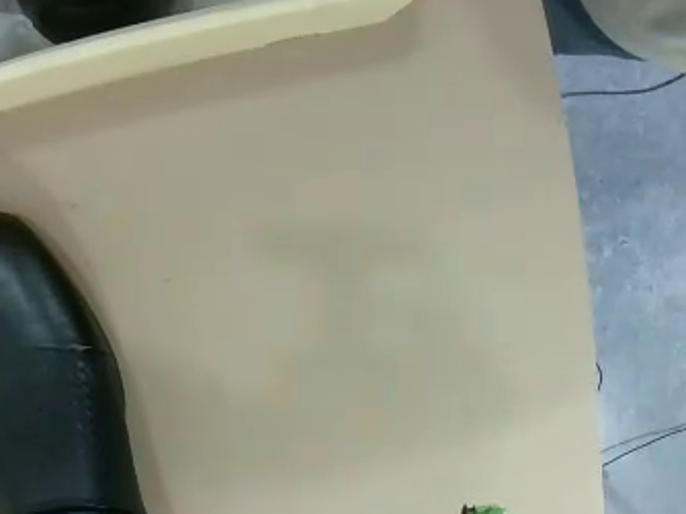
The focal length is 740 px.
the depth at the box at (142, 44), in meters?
It's about 0.235 meters away.
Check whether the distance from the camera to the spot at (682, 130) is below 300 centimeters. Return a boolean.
true
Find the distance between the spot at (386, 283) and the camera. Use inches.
15.1 inches from the camera.
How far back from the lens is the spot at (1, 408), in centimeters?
Maybe 31.2 centimeters.
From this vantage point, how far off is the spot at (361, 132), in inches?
14.5 inches.
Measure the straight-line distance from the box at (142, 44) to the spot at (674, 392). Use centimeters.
That's roughly 148.5 centimeters.
